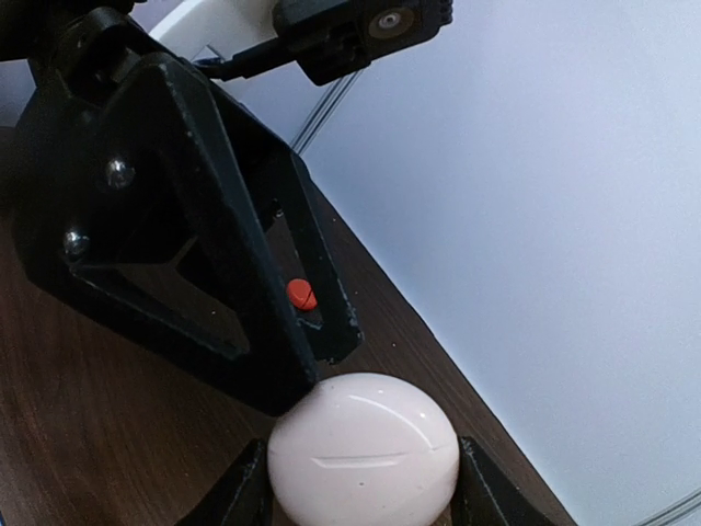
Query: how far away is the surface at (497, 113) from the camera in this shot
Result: about 63.8 centimeters
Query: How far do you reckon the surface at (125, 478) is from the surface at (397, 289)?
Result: about 59.7 centimeters
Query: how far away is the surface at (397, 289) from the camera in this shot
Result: about 74.5 centimeters
